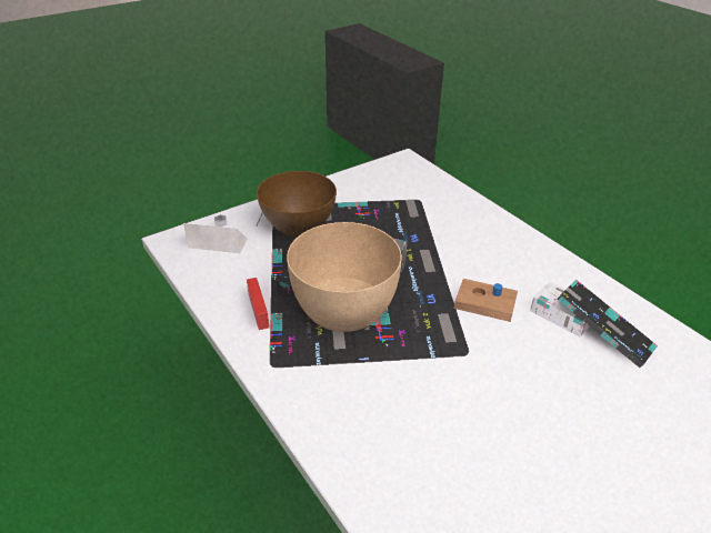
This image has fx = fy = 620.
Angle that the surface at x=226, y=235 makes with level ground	90°
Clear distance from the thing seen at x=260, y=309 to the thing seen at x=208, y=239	0.131 meters
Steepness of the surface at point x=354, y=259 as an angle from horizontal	72°
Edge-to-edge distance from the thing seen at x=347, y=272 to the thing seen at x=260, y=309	0.055 meters
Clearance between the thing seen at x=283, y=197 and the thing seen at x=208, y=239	0.058 meters
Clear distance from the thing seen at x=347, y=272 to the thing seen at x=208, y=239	0.170 meters
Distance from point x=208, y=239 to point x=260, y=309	0.256 meters
